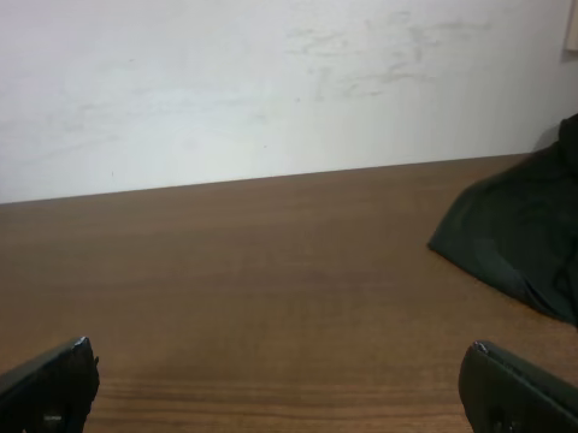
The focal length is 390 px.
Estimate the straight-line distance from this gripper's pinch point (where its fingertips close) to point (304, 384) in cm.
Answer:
21.2

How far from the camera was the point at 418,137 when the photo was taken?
594 millimetres

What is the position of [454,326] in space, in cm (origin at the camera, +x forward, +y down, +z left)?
(31.7, 8.9, -13.3)

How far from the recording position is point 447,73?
548 mm

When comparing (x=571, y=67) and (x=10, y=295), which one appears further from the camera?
(x=571, y=67)

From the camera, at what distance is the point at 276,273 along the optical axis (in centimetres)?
40.7

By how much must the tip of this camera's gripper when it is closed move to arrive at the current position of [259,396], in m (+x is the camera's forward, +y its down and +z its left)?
(0.187, 0.096, 0.019)

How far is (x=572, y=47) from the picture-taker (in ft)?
1.685

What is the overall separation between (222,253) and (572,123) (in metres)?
0.494

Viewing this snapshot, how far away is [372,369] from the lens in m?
0.290

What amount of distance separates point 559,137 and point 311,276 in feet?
1.367

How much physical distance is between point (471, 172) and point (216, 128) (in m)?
0.381

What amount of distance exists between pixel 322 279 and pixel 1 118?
23.15 inches

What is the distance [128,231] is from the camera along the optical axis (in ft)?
1.733

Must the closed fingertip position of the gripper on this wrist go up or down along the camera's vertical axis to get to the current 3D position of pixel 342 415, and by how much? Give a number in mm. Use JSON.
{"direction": "down", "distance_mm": 99}

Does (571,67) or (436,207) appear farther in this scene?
(571,67)

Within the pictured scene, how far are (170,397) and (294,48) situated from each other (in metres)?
0.458

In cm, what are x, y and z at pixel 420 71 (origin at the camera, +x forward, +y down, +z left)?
(54.8, -20.3, -18.4)

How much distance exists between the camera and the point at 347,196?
1.767 ft

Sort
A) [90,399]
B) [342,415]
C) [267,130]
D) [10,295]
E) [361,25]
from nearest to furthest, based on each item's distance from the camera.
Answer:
[90,399]
[342,415]
[10,295]
[361,25]
[267,130]

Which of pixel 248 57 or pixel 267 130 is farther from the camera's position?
pixel 267 130

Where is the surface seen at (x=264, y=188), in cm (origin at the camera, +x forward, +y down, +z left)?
(59.6, -4.3, 3.8)

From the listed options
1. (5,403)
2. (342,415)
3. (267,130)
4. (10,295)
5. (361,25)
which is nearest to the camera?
(5,403)

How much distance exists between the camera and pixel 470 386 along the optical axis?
92mm

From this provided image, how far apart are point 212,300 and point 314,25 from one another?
1.265 feet

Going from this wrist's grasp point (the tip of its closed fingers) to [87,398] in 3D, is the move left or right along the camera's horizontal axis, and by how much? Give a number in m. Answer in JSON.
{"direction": "left", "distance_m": 0.044}

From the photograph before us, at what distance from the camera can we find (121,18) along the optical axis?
53.4 cm
